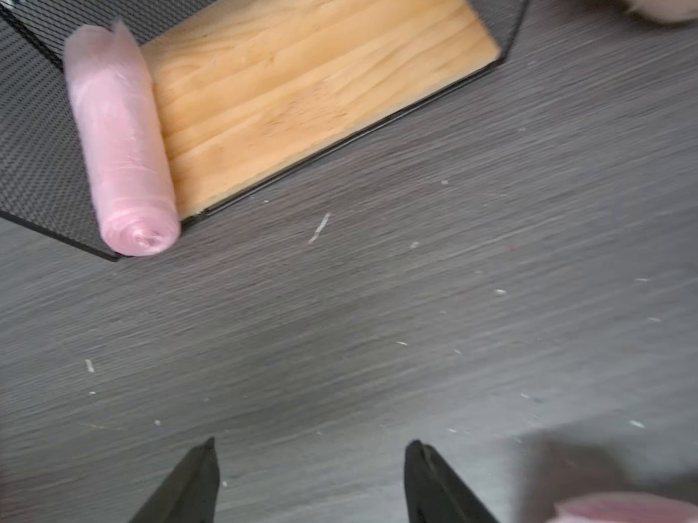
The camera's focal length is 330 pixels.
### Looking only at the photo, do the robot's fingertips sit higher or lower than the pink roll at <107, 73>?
lower

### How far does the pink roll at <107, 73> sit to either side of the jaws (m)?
left by 0.122 m

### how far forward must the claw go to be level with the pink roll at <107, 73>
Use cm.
17.6 cm

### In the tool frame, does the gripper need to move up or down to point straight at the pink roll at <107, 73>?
up

